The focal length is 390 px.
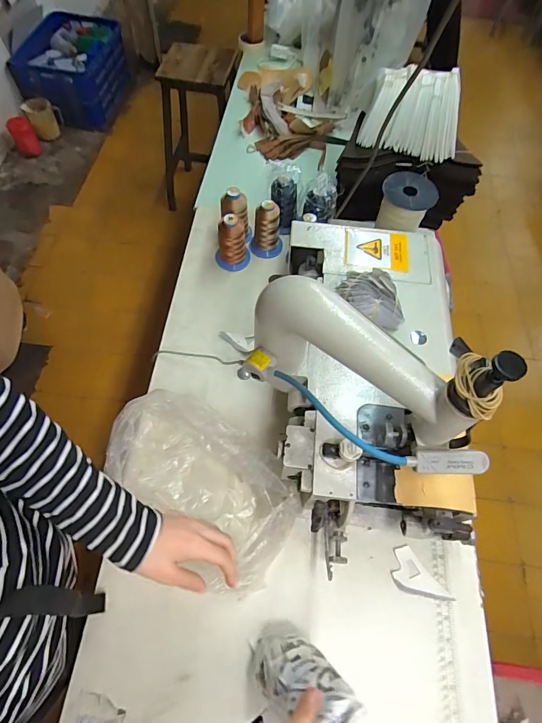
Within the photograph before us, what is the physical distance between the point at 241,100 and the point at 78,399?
3.463 ft

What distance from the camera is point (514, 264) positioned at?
5.640 feet

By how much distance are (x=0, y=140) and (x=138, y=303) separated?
3.092 ft

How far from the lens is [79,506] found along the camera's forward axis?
0.386 metres

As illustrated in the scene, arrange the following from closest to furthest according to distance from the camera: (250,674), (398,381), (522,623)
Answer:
(398,381) < (250,674) < (522,623)

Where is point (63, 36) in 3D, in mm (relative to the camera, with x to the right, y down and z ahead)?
(-885, -1387, 1675)

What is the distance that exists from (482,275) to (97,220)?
1.672m

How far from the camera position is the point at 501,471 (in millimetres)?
1330

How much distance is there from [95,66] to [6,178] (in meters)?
0.621

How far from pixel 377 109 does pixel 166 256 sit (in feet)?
3.720

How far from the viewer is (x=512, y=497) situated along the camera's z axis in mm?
1298

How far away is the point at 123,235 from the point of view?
1758 mm

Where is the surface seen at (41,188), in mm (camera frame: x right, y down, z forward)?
(-1027, -774, 1758)

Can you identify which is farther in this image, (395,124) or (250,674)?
(395,124)

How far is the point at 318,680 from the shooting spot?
0.407 metres

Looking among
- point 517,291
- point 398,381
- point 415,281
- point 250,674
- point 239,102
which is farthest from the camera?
point 517,291

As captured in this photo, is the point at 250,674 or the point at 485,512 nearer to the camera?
the point at 250,674

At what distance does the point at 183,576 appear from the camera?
416 millimetres

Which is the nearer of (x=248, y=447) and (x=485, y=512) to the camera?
(x=248, y=447)

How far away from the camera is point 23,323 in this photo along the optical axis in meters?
1.431

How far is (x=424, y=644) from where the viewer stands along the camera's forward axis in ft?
1.692

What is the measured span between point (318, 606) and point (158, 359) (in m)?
0.458

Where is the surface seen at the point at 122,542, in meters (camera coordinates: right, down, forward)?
(-0.149, 0.181, 0.393)
